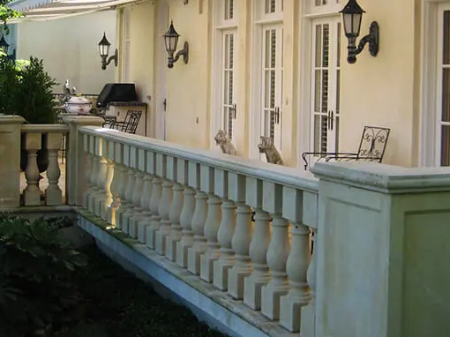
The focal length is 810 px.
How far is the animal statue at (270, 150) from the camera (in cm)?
991.4
